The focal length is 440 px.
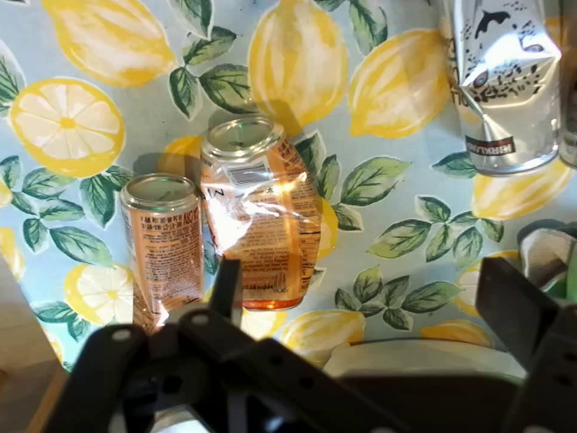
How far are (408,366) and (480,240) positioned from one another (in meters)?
0.127

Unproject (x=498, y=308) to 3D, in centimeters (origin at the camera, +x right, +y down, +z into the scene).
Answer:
(6.9, 3.0, 14.5)

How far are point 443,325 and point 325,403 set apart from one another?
374 millimetres

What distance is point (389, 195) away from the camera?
13.93 inches

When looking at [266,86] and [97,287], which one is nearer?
[266,86]

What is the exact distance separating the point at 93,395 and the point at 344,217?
11.46 inches

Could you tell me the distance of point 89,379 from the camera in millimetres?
91

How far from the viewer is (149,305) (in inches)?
13.27

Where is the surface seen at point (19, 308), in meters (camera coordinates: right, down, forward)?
(-0.823, 0.281, 1.333)

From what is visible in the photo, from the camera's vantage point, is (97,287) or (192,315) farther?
(97,287)

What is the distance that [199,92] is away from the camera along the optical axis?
0.312m

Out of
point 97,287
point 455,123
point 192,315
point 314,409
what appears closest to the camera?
point 314,409

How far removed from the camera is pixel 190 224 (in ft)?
1.018

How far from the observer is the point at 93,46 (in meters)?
0.294

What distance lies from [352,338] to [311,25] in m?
0.280

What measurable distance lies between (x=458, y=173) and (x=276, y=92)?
15.4 cm

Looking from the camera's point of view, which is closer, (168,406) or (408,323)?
(168,406)

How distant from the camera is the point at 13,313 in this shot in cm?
133.8

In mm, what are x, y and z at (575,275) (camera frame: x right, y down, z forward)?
(221, 45, 345)

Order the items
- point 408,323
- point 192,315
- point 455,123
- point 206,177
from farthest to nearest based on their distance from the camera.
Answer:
point 408,323, point 455,123, point 206,177, point 192,315

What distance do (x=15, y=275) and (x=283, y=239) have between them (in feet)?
0.800

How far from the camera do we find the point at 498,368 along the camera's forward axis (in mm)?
389

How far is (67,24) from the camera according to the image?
0.287 m
